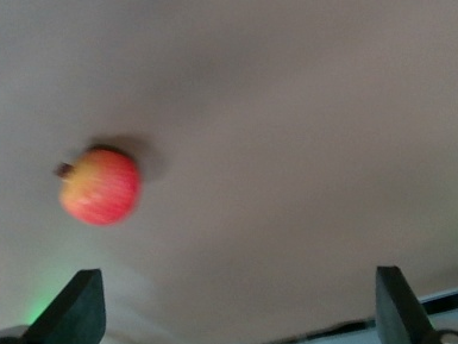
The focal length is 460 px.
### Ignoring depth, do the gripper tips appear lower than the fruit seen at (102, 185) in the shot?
Yes.

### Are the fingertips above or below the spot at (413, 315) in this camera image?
Above.

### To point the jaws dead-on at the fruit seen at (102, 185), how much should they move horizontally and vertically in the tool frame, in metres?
Left: 0.151 m and down: 0.050 m.

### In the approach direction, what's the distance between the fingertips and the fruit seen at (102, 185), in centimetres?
28.3 cm.

